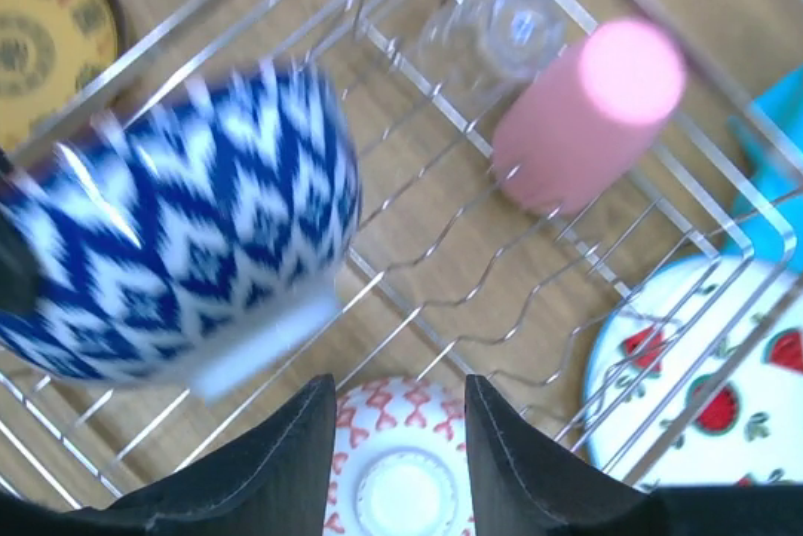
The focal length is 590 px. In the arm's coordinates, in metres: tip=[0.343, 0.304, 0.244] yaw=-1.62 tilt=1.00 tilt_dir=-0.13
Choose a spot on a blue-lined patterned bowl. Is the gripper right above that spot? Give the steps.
Blue-lined patterned bowl: pixel (189, 233)
Going straight down, the gripper lands at: (372, 387)
Offset right in the image ~ -0.046 m
Offset up in the image ~ 0.032 m
Image right, in the arm's axes = (cos(yaw), sin(yaw)) = (cos(-1.62), sin(-1.62)) = (-0.049, -0.999)
Image up, in the arm's axes = (-sin(yaw), cos(yaw)) = (0.999, -0.049)
Move = offset right * image right + offset up * image up = -0.046 * (-0.049, -0.999) + 0.032 * (0.999, -0.049) = (0.034, 0.044) m
Target = tip + move = (0.343, 0.304) + (0.034, 0.044) = (0.377, 0.348) m
Length of the move = sqrt(0.034**2 + 0.044**2) = 0.056 m
Lined up (within 0.02 m)? 0.056 >= 0.02, so no
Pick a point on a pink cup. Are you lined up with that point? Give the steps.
Pink cup: pixel (598, 107)
Going straight down, the gripper lands at: (372, 387)
Offset right in the image ~ 0.102 m
Offset up in the image ~ 0.129 m
Image right, in the arm's axes = (cos(yaw), sin(yaw)) = (cos(-1.62), sin(-1.62)) = (-0.049, -0.999)
Image up, in the arm's axes = (-sin(yaw), cos(yaw)) = (0.999, -0.049)
Move = offset right * image right + offset up * image up = 0.102 * (-0.049, -0.999) + 0.129 * (0.999, -0.049) = (0.124, -0.108) m
Target = tip + move = (0.343, 0.304) + (0.124, -0.108) = (0.467, 0.196) m
Length of the move = sqrt(0.124**2 + (-0.108)**2) = 0.164 m
Lined up (within 0.02 m)? 0.164 >= 0.02, so no
